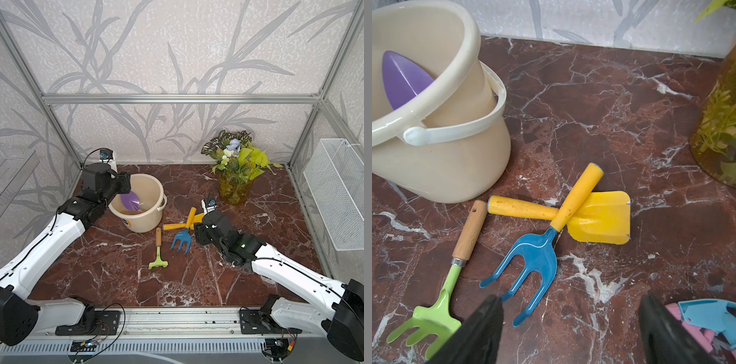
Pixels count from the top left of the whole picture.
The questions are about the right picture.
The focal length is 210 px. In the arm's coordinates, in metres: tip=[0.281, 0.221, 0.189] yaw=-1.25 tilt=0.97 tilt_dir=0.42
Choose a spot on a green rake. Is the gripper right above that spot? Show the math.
Green rake: at (431, 319)
Going straight down, the gripper lands at: (593, 306)
Gap right in the picture ≈ -0.208 m
Gap up in the picture ≈ -0.014 m
Picture right, in the arm's axes = (cos(yaw), sin(yaw)) = (cos(-1.25), sin(-1.25)) = (0.315, -0.949)
Picture up, in the arm's axes = (-sin(yaw), cos(yaw)) = (0.949, 0.315)
Move = gap right × picture right + gap up × picture up = -0.208 × (0.315, -0.949) + (-0.014) × (0.949, 0.315) = (-0.079, 0.193) m
New position = tip + move = (0.281, 0.221) + (-0.079, 0.193) = (0.202, 0.414) m
Distance to move = √((-0.079)² + 0.193²) = 0.209 m
Lined up (within 0.02 m)? 0.209 ≥ 0.02, so no
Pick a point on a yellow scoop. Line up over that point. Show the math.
Yellow scoop: at (600, 218)
Going straight down, the gripper lands at: (593, 306)
Gap right in the picture ≈ 0.017 m
Gap up in the picture ≈ 0.099 m
Picture right, in the arm's axes = (cos(yaw), sin(yaw)) = (cos(-1.25), sin(-1.25)) = (0.315, -0.949)
Picture up, in the arm's axes = (-sin(yaw), cos(yaw)) = (0.949, 0.315)
Move = gap right × picture right + gap up × picture up = 0.017 × (0.315, -0.949) + 0.099 × (0.949, 0.315) = (0.099, 0.015) m
New position = tip + move = (0.281, 0.221) + (0.099, 0.015) = (0.380, 0.236) m
Distance to move = √(0.099² + 0.015²) = 0.100 m
Lined up before the move (within 0.02 m)? 0.100 ≥ 0.02, so no
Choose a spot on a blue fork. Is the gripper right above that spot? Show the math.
Blue fork: at (530, 258)
Going straight down, the gripper lands at: (593, 306)
Gap right in the picture ≈ -0.079 m
Gap up in the picture ≈ 0.053 m
Picture right, in the arm's axes = (cos(yaw), sin(yaw)) = (cos(-1.25), sin(-1.25)) = (0.315, -0.949)
Picture up, in the arm's axes = (-sin(yaw), cos(yaw)) = (0.949, 0.315)
Move = gap right × picture right + gap up × picture up = -0.079 × (0.315, -0.949) + 0.053 × (0.949, 0.315) = (0.025, 0.092) m
New position = tip + move = (0.281, 0.221) + (0.025, 0.092) = (0.306, 0.313) m
Distance to move = √(0.025² + 0.092²) = 0.095 m
Lined up (within 0.02 m)? 0.095 ≥ 0.02, so no
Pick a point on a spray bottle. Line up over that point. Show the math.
Spray bottle: at (722, 322)
Going straight down, the gripper lands at: (593, 306)
Gap right in the picture ≈ 0.135 m
Gap up in the picture ≈ -0.013 m
Picture right, in the arm's axes = (cos(yaw), sin(yaw)) = (cos(-1.25), sin(-1.25)) = (0.315, -0.949)
Picture up, in the arm's axes = (-sin(yaw), cos(yaw)) = (0.949, 0.315)
Move = gap right × picture right + gap up × picture up = 0.135 × (0.315, -0.949) + (-0.013) × (0.949, 0.315) = (0.030, -0.132) m
New position = tip + move = (0.281, 0.221) + (0.030, -0.132) = (0.311, 0.089) m
Distance to move = √(0.030² + (-0.132)²) = 0.135 m
Lined up before the move (within 0.02 m)? 0.135 ≥ 0.02, so no
